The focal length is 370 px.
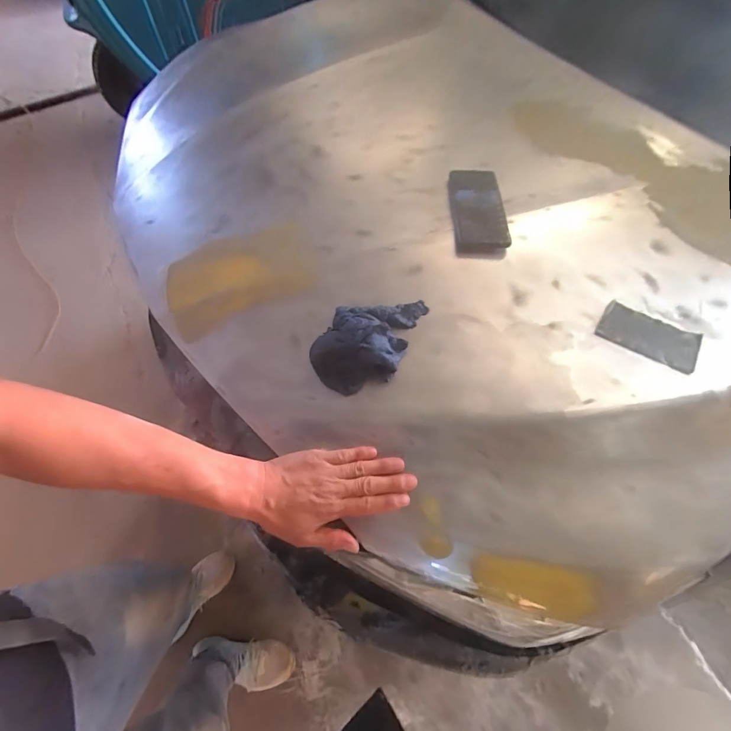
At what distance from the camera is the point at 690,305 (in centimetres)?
52.4

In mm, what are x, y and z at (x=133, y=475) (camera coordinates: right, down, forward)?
(-225, 107, 362)

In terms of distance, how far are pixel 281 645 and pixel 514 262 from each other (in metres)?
1.256

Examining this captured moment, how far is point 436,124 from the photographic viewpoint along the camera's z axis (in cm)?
74.8

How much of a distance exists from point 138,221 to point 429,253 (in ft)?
1.728

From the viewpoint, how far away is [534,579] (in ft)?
1.335

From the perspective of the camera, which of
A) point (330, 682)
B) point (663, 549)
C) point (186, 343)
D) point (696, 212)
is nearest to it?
point (663, 549)

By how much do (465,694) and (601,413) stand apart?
44.14 inches

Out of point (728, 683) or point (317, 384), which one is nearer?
point (317, 384)

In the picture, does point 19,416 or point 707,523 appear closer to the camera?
point 19,416

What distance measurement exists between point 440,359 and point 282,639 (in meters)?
1.163

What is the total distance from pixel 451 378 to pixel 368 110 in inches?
23.99

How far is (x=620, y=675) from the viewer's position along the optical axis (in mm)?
1119

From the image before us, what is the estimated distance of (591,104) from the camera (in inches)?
31.36

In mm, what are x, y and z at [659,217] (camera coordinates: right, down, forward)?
(481, -242, 611)

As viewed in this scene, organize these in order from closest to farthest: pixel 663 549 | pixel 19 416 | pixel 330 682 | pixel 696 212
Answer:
1. pixel 19 416
2. pixel 663 549
3. pixel 696 212
4. pixel 330 682

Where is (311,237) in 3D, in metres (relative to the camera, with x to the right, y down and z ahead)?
(-0.081, -0.193, 0.561)

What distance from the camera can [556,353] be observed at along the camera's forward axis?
48.5cm

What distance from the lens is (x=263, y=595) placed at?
4.042 ft

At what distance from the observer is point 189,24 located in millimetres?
2079

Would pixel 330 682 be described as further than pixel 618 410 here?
Yes

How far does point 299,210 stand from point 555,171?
1.478 ft

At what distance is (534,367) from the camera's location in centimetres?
47.8
